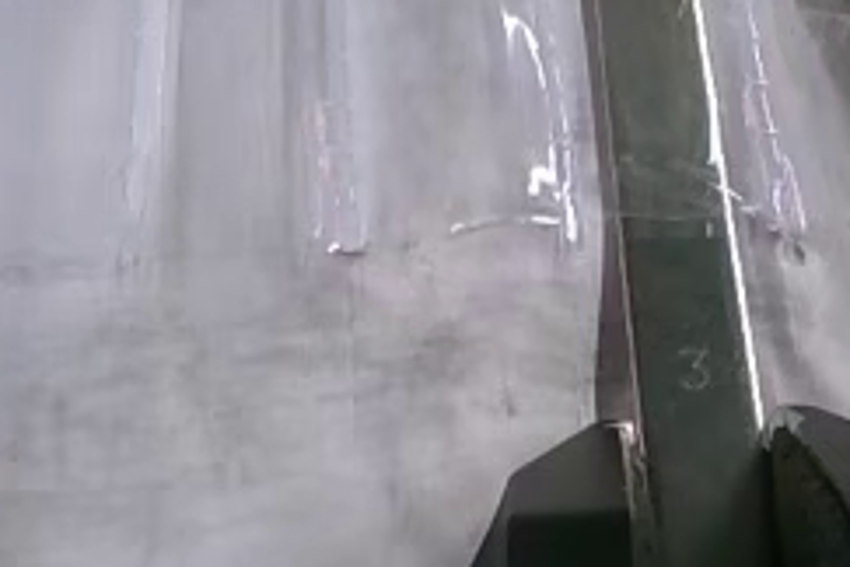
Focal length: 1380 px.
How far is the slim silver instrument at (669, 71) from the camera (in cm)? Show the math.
True size ≈ 1.0 cm
Edge pixels: (602, 79), (713, 67)
Apparent size = √((713 - 602)² + (79 - 67)²) = 112 px
Distance = focal length × true size / apparent size = 1380 × 1.0 / 112 = 12.3 cm
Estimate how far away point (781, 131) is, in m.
0.121
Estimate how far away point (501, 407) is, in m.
0.108
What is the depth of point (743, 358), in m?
0.107
